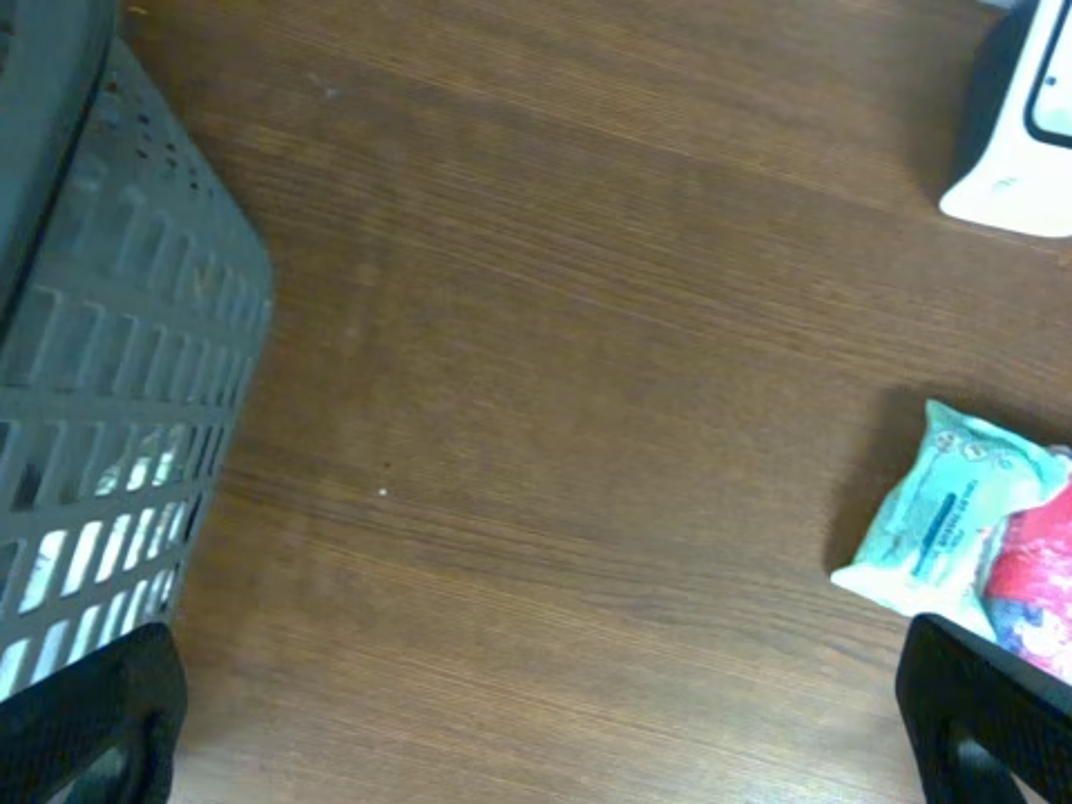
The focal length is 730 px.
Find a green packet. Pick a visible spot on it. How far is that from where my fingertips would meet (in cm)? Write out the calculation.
Where the fingertips would meet: pixel (540, 661), depth: about 9.5 cm
Green packet: pixel (983, 476), depth: about 39.3 cm
Ahead = object depth - fingertip depth = 39.3 - 9.5 = 29.8 cm
Right of the fingertips: about 23.9 cm
Down from the fingertips: about 0.5 cm
Total distance = sqrt(ahead^2 + right^2 + down^2) = sqrt(29.8^2 + 23.9^2 + 0.5^2) = 38.2 cm
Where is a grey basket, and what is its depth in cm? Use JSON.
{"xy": [61, 316], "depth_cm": 19.7}
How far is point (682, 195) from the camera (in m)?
0.443
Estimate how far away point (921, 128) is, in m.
0.450
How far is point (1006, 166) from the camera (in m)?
0.388
